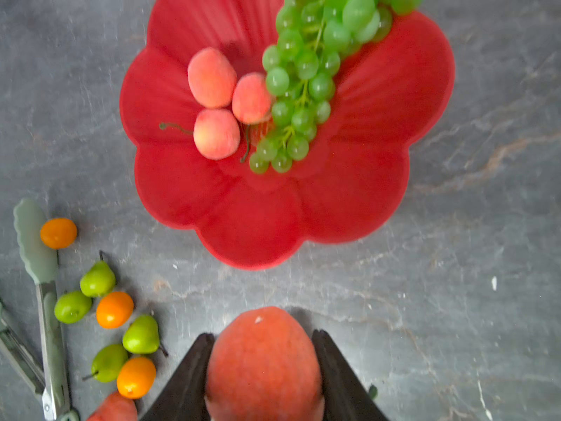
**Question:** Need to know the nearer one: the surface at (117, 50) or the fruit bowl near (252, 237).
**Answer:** fruit bowl near (252, 237)

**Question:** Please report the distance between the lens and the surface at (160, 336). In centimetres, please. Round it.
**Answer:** 24

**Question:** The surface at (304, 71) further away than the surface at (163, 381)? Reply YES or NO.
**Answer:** NO.

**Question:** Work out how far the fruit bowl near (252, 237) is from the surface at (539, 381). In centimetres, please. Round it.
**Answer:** 23

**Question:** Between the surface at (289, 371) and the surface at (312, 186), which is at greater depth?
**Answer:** surface at (312, 186)

